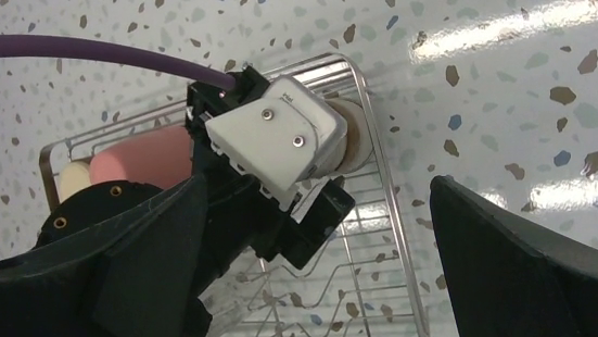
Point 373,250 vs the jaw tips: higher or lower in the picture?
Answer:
In the picture, point 373,250 appears lower than the jaw tips.
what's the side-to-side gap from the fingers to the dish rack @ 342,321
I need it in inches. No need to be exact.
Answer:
Right by 1 inch.
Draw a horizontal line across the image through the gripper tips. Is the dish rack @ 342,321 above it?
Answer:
No.
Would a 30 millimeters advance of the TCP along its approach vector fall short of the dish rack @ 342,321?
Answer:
Yes.
